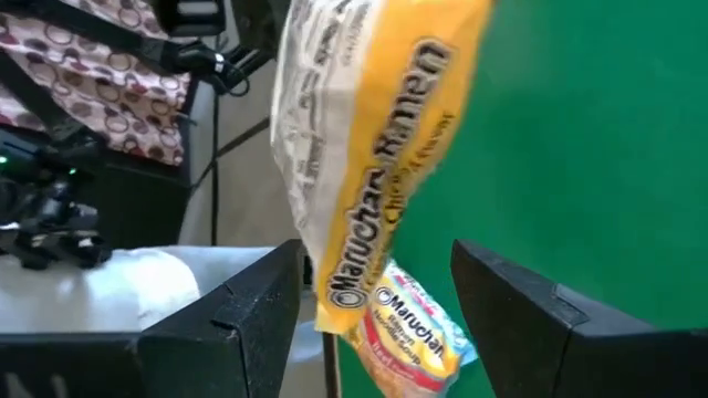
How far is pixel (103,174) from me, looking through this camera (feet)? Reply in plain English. It's about 7.3 ft away.
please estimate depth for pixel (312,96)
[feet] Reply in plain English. About 0.3 ft from the camera.
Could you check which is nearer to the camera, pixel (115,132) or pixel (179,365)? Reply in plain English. Should be pixel (179,365).
